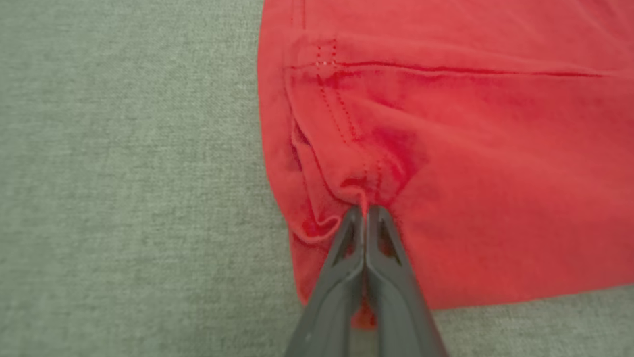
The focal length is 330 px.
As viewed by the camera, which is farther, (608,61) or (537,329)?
(608,61)

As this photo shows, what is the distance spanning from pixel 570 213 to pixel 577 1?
12.0 centimetres

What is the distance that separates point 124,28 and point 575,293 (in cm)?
18.8

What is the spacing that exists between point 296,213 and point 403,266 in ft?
0.119

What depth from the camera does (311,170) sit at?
4.02 inches

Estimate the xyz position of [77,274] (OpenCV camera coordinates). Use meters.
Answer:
(-0.065, 0.026, 0.095)

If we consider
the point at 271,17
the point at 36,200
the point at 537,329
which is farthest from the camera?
the point at 271,17

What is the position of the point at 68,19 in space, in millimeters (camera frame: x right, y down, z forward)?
(-103, -66, 146)

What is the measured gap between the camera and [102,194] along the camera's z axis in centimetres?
10.5

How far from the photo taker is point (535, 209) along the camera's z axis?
3.66 inches

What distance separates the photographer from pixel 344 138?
10.6cm

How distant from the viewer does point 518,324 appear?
84 mm

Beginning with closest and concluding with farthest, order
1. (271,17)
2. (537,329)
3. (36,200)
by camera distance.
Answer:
(537,329)
(36,200)
(271,17)

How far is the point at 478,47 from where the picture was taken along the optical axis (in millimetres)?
127

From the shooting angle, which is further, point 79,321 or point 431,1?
point 431,1

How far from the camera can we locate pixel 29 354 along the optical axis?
0.286 feet

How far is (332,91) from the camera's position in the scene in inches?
4.56

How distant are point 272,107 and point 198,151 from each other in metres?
0.028

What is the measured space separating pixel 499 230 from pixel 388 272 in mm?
44

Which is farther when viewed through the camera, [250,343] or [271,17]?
[271,17]

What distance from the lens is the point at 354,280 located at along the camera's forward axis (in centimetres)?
7.4

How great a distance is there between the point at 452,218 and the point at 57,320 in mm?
110

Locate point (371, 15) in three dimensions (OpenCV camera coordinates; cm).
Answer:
(2.3, -7.0, 13.9)
